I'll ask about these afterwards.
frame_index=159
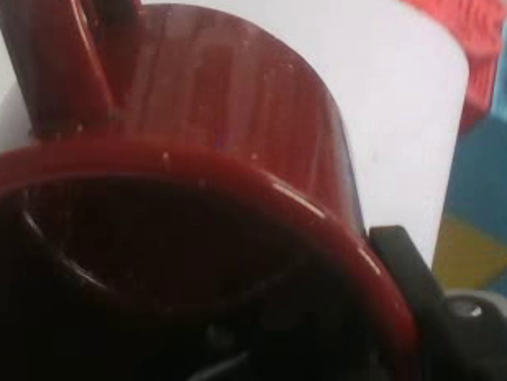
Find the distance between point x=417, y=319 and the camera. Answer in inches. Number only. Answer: 5.7
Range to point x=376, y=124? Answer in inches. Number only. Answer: 19.4
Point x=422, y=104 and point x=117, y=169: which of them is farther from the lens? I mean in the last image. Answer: point x=422, y=104
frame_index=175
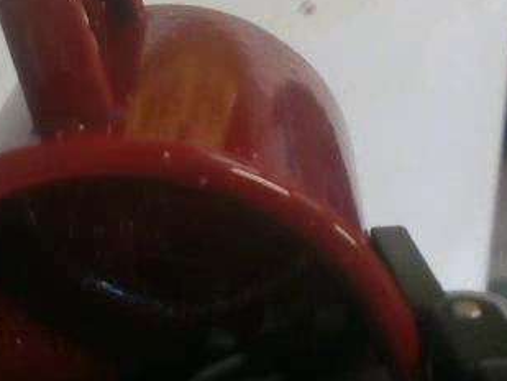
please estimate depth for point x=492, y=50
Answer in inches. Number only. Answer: 16.5
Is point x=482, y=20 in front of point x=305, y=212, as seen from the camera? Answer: no
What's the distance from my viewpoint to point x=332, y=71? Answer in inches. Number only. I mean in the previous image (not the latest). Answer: 19.6
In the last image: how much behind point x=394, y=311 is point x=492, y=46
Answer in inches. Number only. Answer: 10.9
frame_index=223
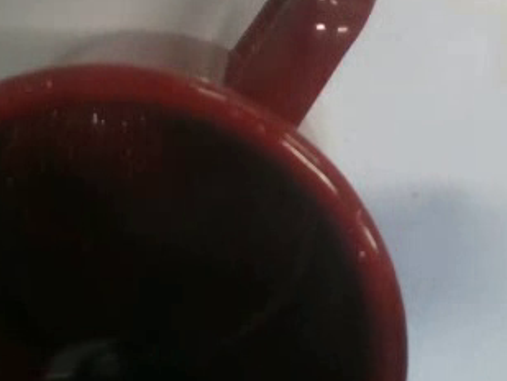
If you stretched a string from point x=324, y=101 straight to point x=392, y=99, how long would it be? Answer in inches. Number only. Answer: 0.7
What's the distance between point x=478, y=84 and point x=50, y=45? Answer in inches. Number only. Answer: 4.2
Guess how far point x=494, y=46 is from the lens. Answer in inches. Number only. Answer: 9.8
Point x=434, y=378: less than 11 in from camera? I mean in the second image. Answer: yes
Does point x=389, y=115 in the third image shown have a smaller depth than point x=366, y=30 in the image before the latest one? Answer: yes
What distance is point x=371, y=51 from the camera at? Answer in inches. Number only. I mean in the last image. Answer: 9.7
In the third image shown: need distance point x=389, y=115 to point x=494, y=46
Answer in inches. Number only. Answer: 1.2
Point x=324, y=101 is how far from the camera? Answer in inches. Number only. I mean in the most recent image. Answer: 9.9
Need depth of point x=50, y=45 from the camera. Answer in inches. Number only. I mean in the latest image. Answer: 9.6
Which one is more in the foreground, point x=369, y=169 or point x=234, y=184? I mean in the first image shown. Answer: point x=234, y=184
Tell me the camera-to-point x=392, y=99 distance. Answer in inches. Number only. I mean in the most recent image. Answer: 9.9
